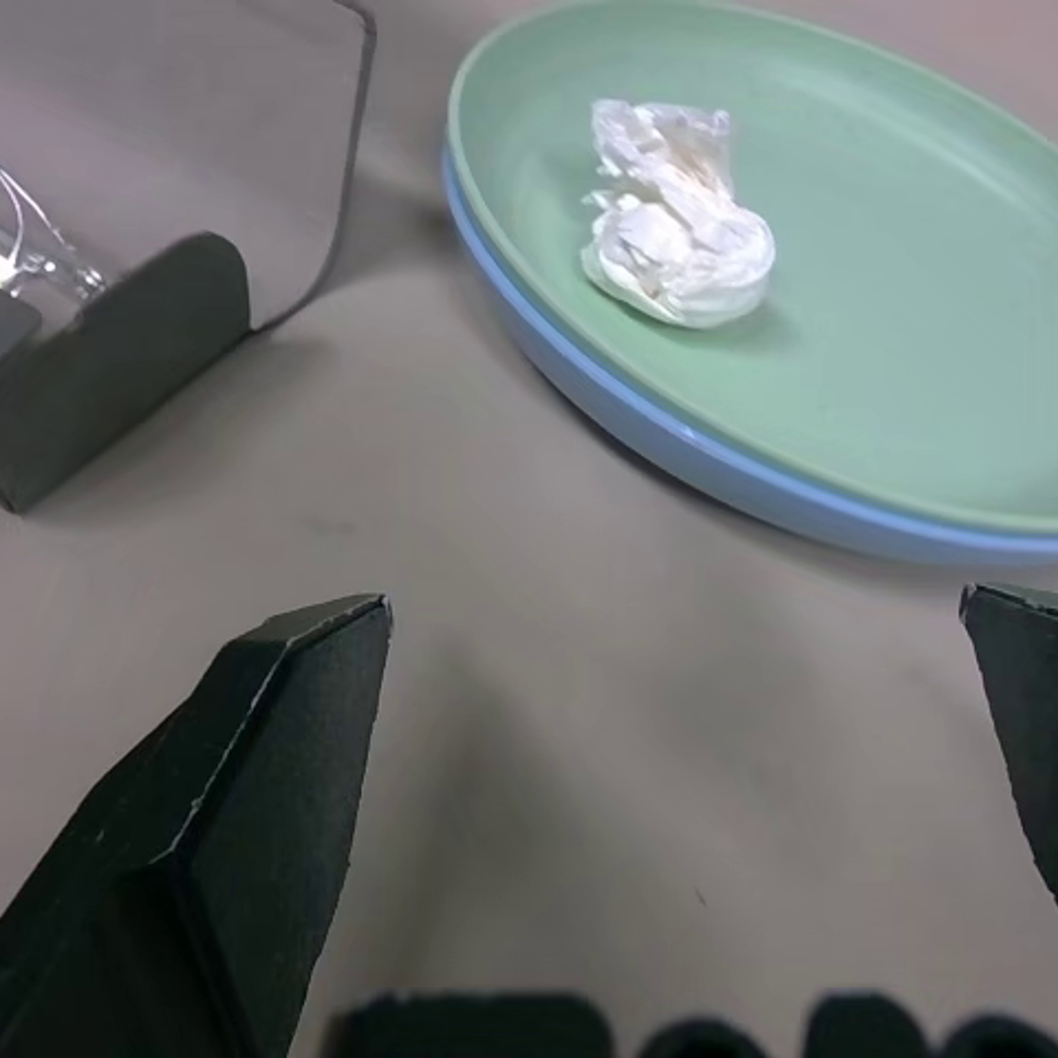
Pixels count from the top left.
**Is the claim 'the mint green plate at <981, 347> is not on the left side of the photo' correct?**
yes

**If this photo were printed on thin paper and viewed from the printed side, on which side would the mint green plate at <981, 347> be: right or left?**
right

